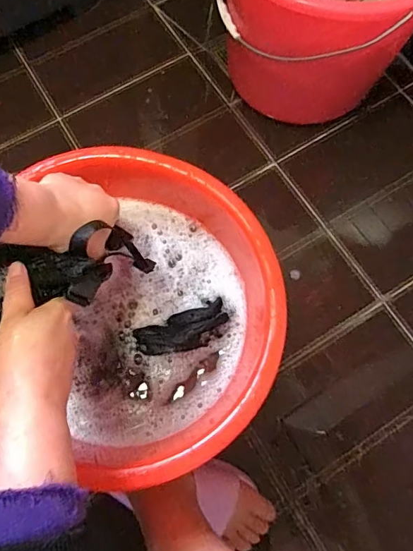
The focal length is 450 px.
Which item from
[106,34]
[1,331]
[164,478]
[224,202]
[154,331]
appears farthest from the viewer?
[106,34]

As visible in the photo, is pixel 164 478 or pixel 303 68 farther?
pixel 303 68

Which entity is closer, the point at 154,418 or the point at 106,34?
the point at 154,418

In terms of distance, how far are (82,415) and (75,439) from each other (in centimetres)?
2.6

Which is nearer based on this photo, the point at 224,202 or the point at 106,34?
the point at 224,202

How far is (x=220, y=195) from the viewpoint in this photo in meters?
0.480

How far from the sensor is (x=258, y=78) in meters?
0.806

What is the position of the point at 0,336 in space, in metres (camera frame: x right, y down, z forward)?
(-0.160, 0.046, 0.339)

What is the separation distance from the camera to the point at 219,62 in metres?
0.860

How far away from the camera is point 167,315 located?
1.792 ft

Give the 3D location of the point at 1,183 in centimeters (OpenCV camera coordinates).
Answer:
(-15.3, -6.9, 31.2)

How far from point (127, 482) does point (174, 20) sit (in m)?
0.858

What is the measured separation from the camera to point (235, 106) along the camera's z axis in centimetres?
84.0

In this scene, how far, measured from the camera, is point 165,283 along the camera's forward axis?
1.822ft

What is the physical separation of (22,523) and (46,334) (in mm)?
125

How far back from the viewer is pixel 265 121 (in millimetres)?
842

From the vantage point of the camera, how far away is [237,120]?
32.61 inches

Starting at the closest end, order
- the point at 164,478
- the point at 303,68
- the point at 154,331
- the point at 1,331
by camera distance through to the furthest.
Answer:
the point at 1,331 < the point at 164,478 < the point at 154,331 < the point at 303,68

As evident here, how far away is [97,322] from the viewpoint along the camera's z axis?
54.1 cm

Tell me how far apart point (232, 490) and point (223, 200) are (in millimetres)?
418

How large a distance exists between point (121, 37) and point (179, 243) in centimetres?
55.9

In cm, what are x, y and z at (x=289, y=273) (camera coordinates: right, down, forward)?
(13.6, -0.8, 77.3)

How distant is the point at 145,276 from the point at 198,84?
482 millimetres
